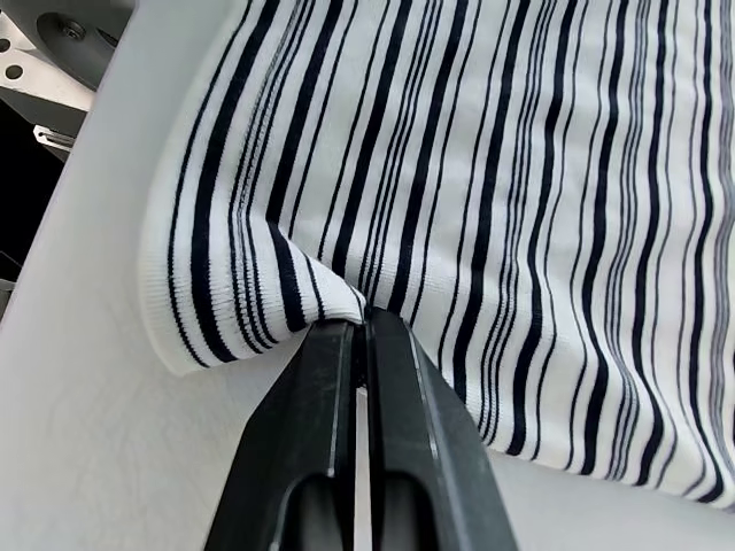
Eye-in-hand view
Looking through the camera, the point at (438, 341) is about 10.5 cm away.
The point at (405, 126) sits 11.2 cm from the camera.
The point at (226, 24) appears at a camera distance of 10.6 cm.
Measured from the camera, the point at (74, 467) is 10.4 cm away.
